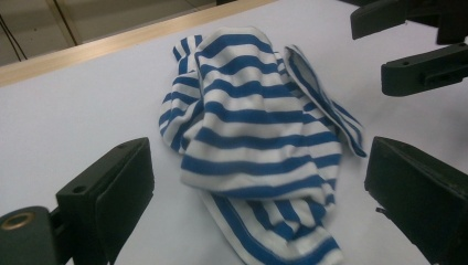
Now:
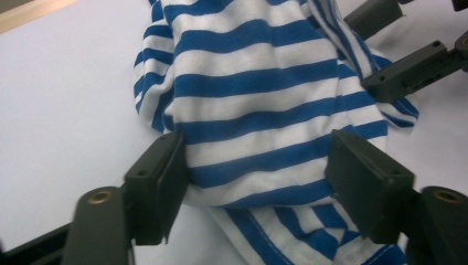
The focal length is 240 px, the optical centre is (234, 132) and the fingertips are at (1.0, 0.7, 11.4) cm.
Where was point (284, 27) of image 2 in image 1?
[270, 87]
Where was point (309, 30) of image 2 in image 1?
[285, 91]
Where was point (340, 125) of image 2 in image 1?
[302, 154]
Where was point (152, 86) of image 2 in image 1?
[177, 117]
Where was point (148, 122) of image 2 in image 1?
[168, 142]
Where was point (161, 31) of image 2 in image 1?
[186, 81]
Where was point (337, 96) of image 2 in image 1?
[301, 135]
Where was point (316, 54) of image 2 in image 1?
[288, 106]
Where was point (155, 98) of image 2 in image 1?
[176, 126]
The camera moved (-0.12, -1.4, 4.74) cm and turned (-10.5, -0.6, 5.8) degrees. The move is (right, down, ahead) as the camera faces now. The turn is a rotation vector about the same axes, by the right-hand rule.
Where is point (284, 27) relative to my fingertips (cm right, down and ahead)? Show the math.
Same point in image 1: (270, 87)
Lens distortion: small
Corrected for the turn = (270, 87) rotated by (10.5, 0.6, -5.8) degrees = (267, 35)
Disparity in x = 267 − 284 = -17 px
Pixels from centre = 267 − 234 = 33 px
Depth = (focal length × move right − pixels from centre × move ahead) / disparity = (240 × (-0.12) − 33 × 4.74) / (-17) = (-28.8 − 156.42) / (-17) = -185.22 / (-17) = 10.9 cm
Right of the camera = (x − centre x) × depth / focal length = (284 − 234) × 10.9 / 240 = 2.3 cm
Down from the camera = (y − centre y) × depth / focal length = (27 − 132) × 10.9 / 240 = -4.8 cm
From the fingertips = (right, down, depth) − fingertips = (2.3, -4.8, 10.9) − (1.0, 0.7, 11.4) = (1.3, -5.5, -0.5) cm
Between the fingers? no
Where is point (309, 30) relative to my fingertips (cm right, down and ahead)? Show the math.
Same point in image 1: (285, 91)
Lens distortion: small
Corrected for the turn = (285, 91) rotated by (10.5, 0.6, -5.8) degrees = (283, 38)
Disparity in x = 283 − 309 = -26 px
Pixels from centre = 283 − 234 = 49 px
Depth = (focal length × move right − pixels from centre × move ahead) / disparity = (240 × (-0.12) − 49 × 4.74) / (-26) = (-28.8 − 232.26) / (-26) = -261.06 / (-26) = 10.0 cm
Right of the camera = (x − centre x) × depth / focal length = (309 − 234) × 10.0 / 240 = 3.1 cm
Down from the camera = (y − centre y) × depth / focal length = (30 − 132) × 10.0 / 240 = -4.2 cm
From the fingertips = (right, down, depth) − fingertips = (3.1, -4.2, 10.0) − (1.0, 0.7, 11.4) = (2.1, -4.9, -1.4) cm
Between the fingers? no
